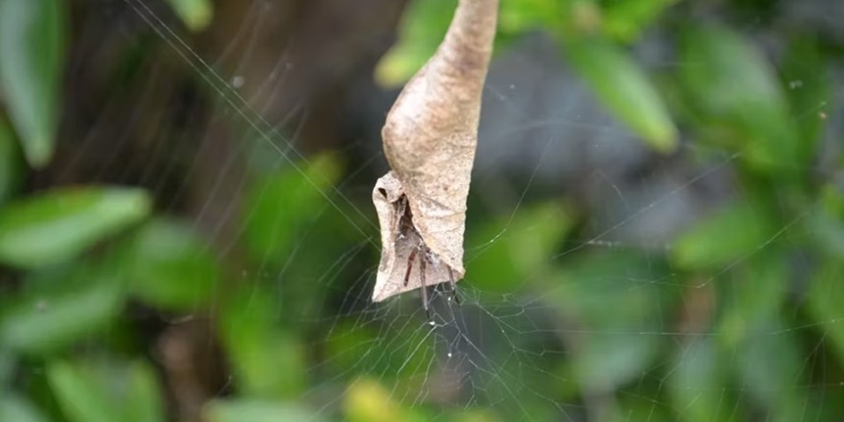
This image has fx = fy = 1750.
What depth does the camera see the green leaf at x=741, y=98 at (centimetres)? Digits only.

38.6

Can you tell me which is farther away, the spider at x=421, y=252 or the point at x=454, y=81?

spider at x=421, y=252

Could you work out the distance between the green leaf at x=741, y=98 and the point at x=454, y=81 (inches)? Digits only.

7.3

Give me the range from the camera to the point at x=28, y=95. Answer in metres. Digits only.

0.367

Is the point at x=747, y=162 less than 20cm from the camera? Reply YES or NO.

NO

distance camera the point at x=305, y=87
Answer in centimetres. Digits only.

50.3

